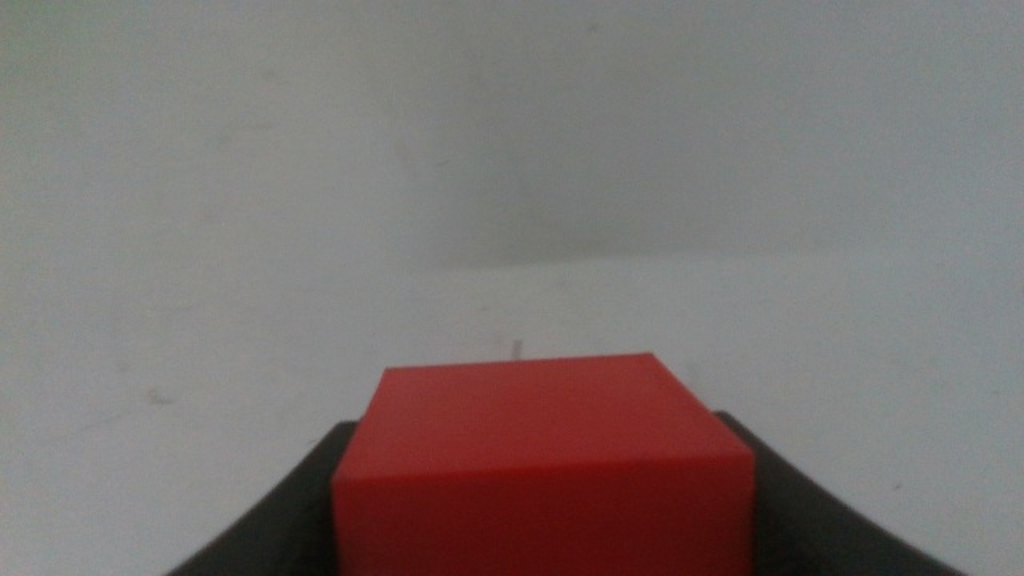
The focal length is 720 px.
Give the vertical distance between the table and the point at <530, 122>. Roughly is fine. approx. 0.00 m
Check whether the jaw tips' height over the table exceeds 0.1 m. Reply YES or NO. NO
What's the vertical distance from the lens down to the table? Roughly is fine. approx. 0.19 m
